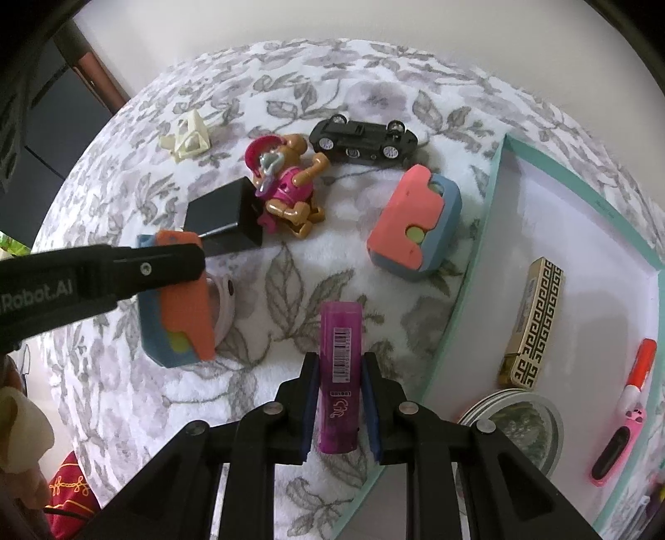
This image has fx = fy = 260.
**Question:** For this image, is point (168, 124) less than 51cm away from the camera?
**Answer:** yes

**Question:** Is it point (350, 439) or point (232, 106) that's closer to the camera?
**Answer:** point (350, 439)

**Question:** Work out whether point (490, 440) or point (395, 231) is the more distant one.
**Answer:** point (395, 231)

**Question:** Estimate how far from the lens point (147, 186) is. In cm, please.
**Answer:** 20.3cm

**Question:** Need depth of point (219, 267) from the camera. In cm, please.
**Answer:** 16.2cm

**Question:** Report the point-to-point distance between point (219, 267) and point (147, 186). In cm, please.
**Answer:** 16.4cm

